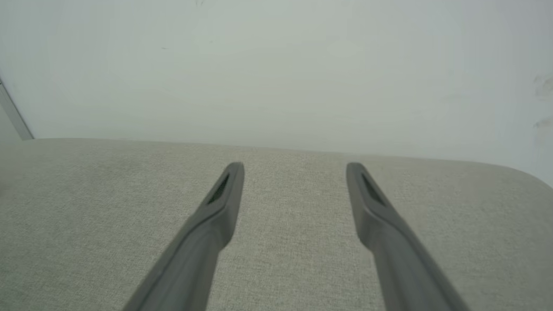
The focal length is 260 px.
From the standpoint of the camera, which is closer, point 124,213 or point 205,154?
point 124,213

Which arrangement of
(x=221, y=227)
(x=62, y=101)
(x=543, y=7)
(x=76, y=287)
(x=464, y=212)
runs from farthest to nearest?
1. (x=62, y=101)
2. (x=543, y=7)
3. (x=464, y=212)
4. (x=76, y=287)
5. (x=221, y=227)

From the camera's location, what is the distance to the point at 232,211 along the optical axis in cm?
8.9

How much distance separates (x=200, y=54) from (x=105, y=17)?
0.23m

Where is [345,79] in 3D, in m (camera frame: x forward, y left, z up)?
(0.548, -0.150, 0.164)

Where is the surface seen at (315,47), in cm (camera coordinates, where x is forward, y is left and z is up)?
(52.9, -8.1, 22.4)

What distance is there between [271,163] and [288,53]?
10.23 inches

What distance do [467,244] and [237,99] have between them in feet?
1.70

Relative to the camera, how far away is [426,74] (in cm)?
51.1

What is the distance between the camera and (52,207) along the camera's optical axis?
1.154 ft

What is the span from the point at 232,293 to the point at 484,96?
604mm

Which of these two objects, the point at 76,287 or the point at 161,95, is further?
the point at 161,95

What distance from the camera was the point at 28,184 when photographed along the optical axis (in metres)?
0.41

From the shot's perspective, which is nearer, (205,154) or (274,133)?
(205,154)

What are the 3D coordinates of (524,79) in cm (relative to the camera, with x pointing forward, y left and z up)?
(47.7, -50.3, 15.4)

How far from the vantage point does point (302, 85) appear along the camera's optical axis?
22.55 inches

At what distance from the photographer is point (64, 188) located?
1.275ft

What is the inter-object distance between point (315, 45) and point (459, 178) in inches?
14.33

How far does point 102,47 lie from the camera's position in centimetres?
62.5

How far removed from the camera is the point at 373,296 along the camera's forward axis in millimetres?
227

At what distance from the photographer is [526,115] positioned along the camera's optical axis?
0.51 m

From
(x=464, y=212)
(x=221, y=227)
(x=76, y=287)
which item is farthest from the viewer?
(x=464, y=212)

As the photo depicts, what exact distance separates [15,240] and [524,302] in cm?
54.6
